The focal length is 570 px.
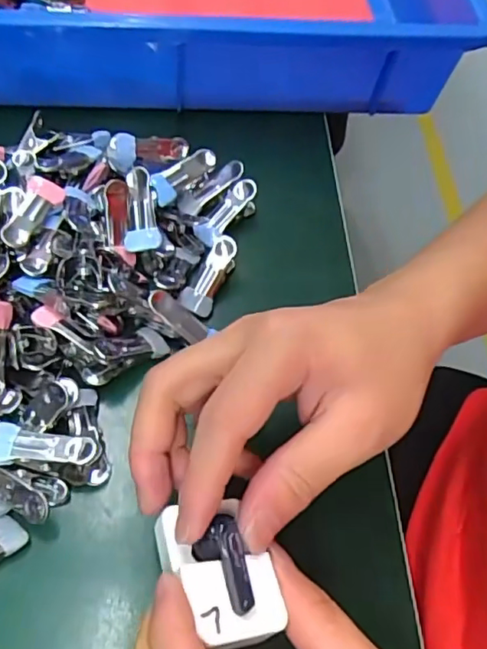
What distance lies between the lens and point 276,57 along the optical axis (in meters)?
0.396

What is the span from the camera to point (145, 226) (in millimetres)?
340

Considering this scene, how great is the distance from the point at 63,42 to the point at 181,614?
0.356 m

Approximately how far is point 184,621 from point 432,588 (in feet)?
0.908

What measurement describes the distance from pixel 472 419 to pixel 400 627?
0.218 meters

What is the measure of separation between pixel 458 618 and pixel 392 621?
123mm

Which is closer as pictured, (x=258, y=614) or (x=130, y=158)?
(x=258, y=614)

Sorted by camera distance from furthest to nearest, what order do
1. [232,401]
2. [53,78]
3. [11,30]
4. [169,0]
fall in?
[169,0]
[53,78]
[11,30]
[232,401]

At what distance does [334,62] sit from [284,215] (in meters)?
0.111

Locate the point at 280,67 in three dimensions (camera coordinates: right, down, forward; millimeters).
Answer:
(24, -181, 407)

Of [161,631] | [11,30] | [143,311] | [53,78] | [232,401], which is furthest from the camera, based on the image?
[53,78]

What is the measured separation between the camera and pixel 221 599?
0.191m

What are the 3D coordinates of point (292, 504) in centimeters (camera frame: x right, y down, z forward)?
(1.7, 6.7, 21.0)

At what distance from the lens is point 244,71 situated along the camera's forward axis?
408 mm

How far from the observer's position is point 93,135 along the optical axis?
39.1 cm

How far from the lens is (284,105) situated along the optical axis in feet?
1.454

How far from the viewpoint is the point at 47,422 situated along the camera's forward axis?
27.8cm

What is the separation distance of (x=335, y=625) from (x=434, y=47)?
36.8cm

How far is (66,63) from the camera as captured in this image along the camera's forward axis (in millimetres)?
391

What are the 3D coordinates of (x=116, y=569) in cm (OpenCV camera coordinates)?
(-6.2, 11.9, 26.7)

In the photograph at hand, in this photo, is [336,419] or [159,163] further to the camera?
[159,163]

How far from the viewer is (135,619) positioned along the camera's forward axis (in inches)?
10.13

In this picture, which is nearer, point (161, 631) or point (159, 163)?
point (161, 631)
